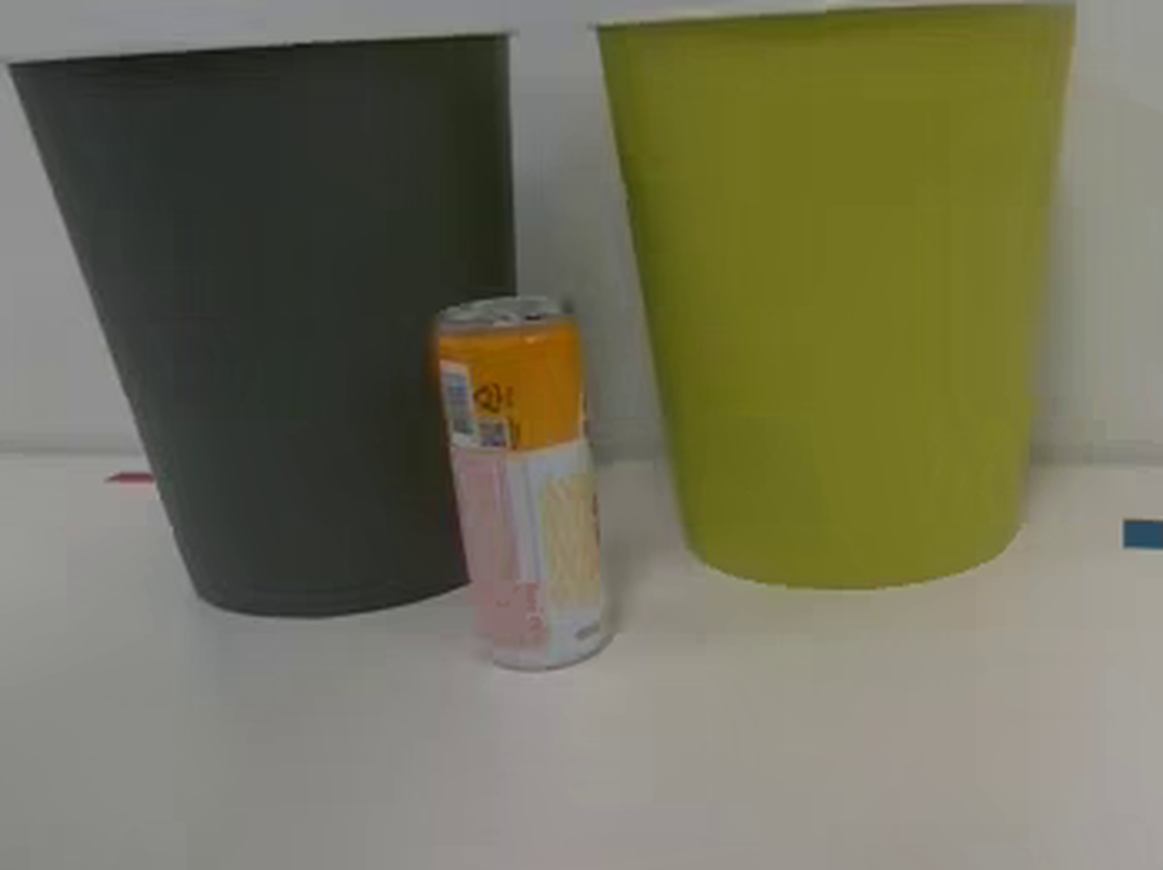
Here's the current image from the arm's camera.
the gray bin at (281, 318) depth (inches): 19.8
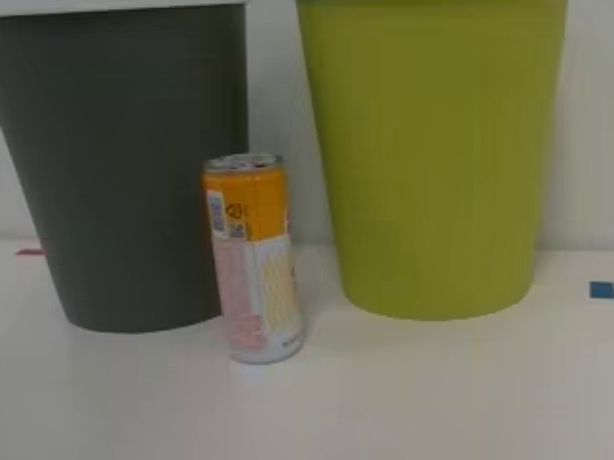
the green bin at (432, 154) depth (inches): 20.0
